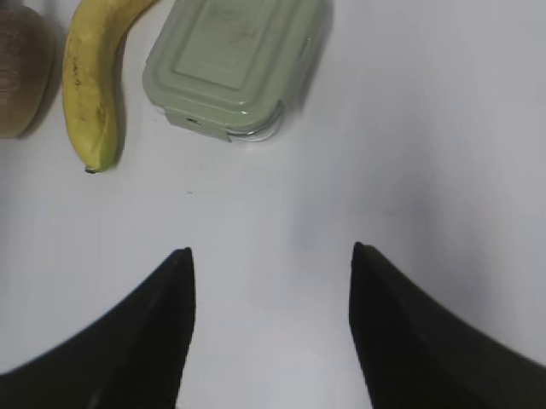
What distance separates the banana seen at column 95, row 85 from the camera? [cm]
Approximately 32.8 cm
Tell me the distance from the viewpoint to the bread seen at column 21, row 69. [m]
Approximately 0.325 m
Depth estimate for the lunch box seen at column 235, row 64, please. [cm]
Approximately 28.1 cm
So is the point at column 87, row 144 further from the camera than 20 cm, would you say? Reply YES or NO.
YES
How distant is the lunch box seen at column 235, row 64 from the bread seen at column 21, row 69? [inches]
Approximately 6.9 in
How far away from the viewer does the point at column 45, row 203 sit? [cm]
Approximately 34.5 cm
